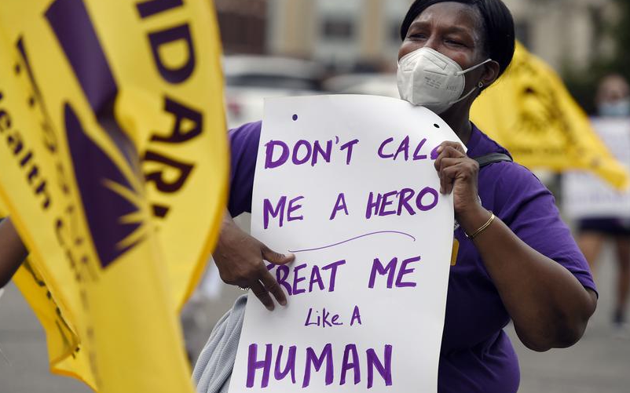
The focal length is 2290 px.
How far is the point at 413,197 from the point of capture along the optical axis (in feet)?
15.7

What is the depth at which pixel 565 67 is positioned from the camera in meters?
64.6

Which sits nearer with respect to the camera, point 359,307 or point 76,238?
point 76,238

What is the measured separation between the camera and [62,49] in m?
3.41

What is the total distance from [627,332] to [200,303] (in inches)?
180

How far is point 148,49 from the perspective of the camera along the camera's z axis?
332cm

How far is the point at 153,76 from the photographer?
3301 millimetres

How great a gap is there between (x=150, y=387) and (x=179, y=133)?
1.33ft

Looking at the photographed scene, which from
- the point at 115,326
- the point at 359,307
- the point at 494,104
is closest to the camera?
the point at 115,326

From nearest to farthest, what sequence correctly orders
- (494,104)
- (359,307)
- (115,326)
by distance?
1. (115,326)
2. (359,307)
3. (494,104)

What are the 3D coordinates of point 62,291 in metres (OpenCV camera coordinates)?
(-0.39, 0.15, 3.54)

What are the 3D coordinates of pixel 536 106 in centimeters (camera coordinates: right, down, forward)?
(136, -55, 1404)

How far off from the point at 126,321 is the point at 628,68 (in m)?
56.0

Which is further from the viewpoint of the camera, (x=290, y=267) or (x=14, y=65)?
(x=290, y=267)

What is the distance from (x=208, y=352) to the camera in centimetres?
511

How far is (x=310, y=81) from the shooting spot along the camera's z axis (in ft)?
130

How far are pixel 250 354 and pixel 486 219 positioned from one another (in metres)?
0.66

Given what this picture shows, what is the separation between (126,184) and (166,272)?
0.19 m

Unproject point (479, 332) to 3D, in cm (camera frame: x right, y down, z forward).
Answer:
(34, 28, 477)

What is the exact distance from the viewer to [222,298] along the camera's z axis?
64.8ft

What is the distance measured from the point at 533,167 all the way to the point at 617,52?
46621mm

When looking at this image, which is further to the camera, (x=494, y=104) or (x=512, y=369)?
(x=494, y=104)

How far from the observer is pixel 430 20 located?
16.5 feet
